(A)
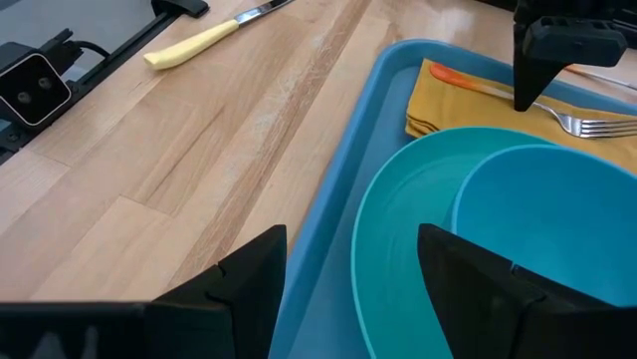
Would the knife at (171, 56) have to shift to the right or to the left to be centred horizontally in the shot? Right.
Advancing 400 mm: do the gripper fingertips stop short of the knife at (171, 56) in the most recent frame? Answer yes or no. No.
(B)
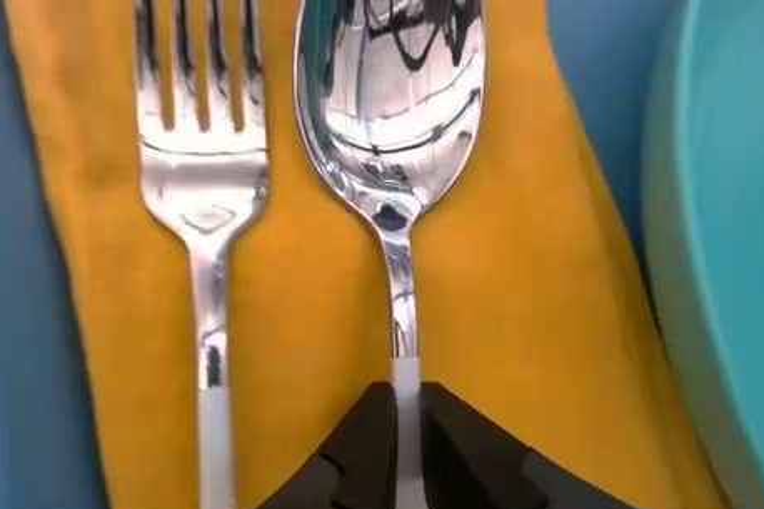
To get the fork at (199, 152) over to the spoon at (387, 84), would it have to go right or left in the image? Right.
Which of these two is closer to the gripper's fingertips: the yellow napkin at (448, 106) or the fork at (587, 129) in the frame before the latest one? The yellow napkin.
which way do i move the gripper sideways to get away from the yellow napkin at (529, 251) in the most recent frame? Left.
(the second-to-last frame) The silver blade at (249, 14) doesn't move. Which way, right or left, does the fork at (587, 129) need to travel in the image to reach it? Left.
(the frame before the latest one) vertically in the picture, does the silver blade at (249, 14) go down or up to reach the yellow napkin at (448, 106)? Down.
